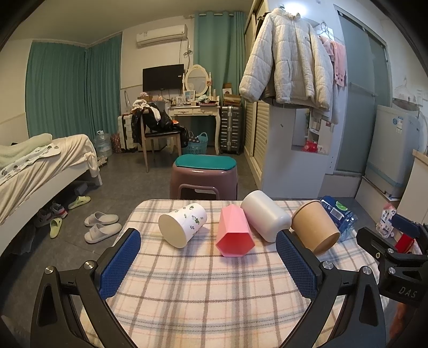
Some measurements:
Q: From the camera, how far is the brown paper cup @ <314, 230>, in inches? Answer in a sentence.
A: The brown paper cup @ <314, 230> sits 9.6in from the camera.
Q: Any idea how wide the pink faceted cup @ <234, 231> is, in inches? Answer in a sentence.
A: Width-wise, the pink faceted cup @ <234, 231> comes in at 2.3in.
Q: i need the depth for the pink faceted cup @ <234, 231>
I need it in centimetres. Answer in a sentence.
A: The pink faceted cup @ <234, 231> is at a depth of 25.7cm.
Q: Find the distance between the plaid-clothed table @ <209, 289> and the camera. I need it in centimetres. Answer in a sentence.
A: From the viewpoint of this photo, the plaid-clothed table @ <209, 289> is 21.8cm away.
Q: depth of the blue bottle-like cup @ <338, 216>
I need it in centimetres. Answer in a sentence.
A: The blue bottle-like cup @ <338, 216> lies at roughly 27.7cm from the camera.
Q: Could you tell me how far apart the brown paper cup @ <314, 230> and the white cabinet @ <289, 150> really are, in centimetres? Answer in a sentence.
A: The Euclidean distance from the brown paper cup @ <314, 230> to the white cabinet @ <289, 150> measures 105.6cm.
